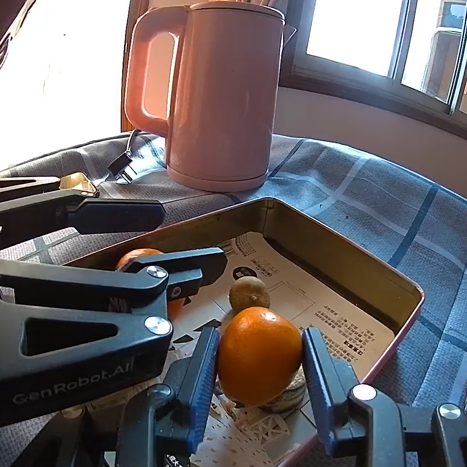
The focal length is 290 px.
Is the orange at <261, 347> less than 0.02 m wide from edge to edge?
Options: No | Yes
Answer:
No
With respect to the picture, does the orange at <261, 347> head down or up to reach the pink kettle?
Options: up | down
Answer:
up
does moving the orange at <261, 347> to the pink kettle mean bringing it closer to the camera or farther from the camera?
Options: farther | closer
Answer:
farther
